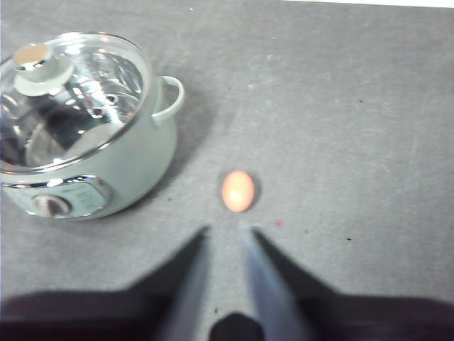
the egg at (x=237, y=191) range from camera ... 41.6 centimeters.
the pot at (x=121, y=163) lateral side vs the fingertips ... Left.
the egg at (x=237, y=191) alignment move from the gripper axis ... 0.8 centimeters right / 10.5 centimeters down.
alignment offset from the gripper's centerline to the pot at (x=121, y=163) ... 13.0 centimeters left / 5.7 centimeters down.
